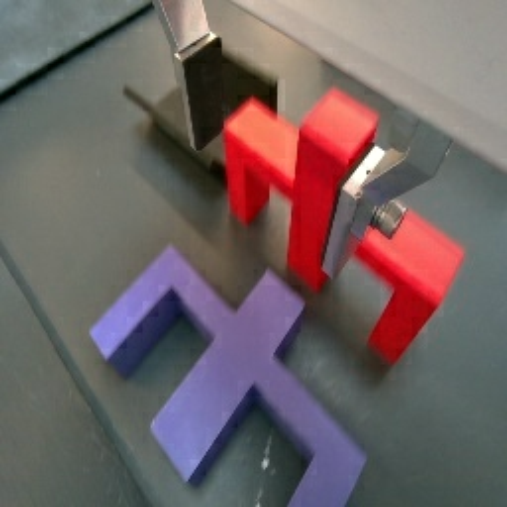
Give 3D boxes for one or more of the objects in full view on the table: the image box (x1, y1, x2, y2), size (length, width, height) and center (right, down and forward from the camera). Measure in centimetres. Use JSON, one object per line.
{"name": "red plastic block", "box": [356, 212, 463, 364], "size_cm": [4.4, 3.5, 6.8], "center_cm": [8.7, 1.7, 19.7]}
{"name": "red plastic block", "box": [224, 89, 378, 291], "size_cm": [9.2, 3.5, 10.1], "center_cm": [2.4, -3.9, 21.6]}

